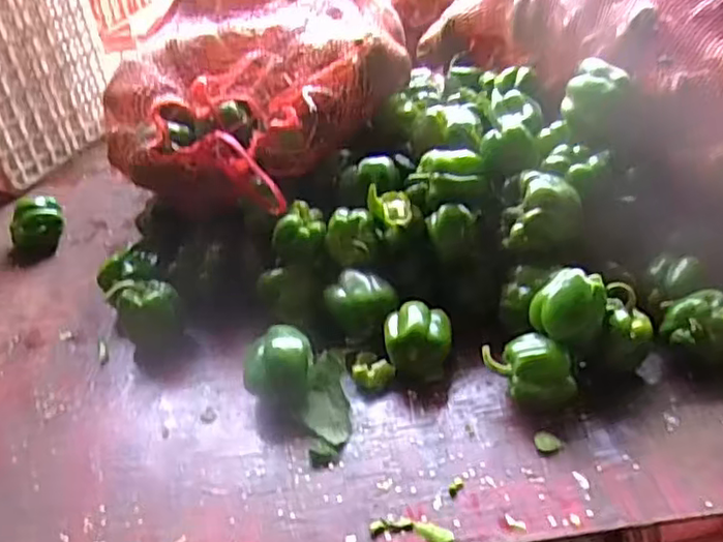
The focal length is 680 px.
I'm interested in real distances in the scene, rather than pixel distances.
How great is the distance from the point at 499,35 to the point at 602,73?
0.310 metres

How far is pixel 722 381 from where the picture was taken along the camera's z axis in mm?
699

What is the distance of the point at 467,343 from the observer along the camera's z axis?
32.34 inches

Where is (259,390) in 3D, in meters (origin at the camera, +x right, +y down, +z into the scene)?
(-0.112, 0.130, 0.737)

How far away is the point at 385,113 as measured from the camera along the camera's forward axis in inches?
35.85

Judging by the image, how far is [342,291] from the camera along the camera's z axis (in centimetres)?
79.6

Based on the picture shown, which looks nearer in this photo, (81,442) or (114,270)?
(81,442)

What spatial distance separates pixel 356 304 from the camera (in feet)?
2.571

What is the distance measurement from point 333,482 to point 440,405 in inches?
5.68

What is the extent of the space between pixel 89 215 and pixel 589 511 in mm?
905

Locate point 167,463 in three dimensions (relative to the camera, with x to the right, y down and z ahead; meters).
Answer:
(-0.204, 0.202, 0.707)

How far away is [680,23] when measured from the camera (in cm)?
83.1

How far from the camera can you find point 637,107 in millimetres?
822

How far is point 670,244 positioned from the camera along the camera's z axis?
0.822 meters

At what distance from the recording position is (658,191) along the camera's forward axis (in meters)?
0.826

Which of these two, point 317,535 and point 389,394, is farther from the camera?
point 389,394

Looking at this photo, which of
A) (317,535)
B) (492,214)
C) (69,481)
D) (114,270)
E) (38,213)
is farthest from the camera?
(38,213)

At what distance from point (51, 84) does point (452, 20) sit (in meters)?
0.749

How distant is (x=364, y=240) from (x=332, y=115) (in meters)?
0.181

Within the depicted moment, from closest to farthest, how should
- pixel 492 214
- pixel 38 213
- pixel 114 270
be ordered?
pixel 492 214, pixel 114 270, pixel 38 213

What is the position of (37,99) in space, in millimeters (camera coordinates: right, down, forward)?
(-592, -313, 1236)

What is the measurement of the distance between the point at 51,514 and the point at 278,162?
1.577ft

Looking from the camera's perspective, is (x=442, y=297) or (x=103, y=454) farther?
(x=442, y=297)
